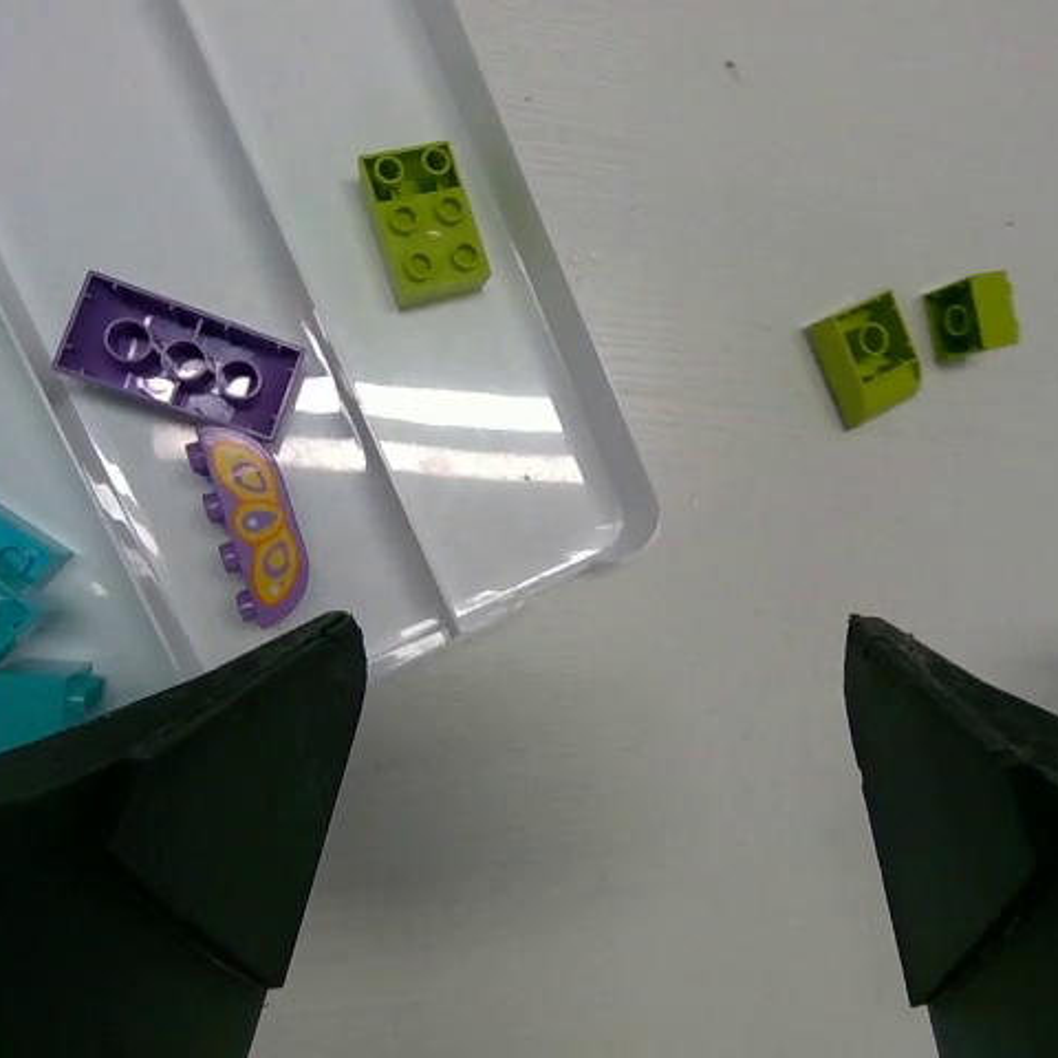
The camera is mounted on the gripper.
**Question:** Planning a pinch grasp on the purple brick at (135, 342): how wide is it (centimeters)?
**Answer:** 3.1 cm

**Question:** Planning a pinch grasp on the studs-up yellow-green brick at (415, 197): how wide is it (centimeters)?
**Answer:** 3.3 cm

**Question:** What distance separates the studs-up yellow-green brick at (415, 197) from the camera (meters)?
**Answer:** 0.288 m

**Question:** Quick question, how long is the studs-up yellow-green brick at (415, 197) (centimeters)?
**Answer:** 5.0 cm

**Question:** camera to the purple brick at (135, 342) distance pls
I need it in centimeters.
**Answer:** 26.4 cm

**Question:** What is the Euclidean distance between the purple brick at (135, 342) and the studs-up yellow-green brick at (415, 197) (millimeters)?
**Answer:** 100 mm

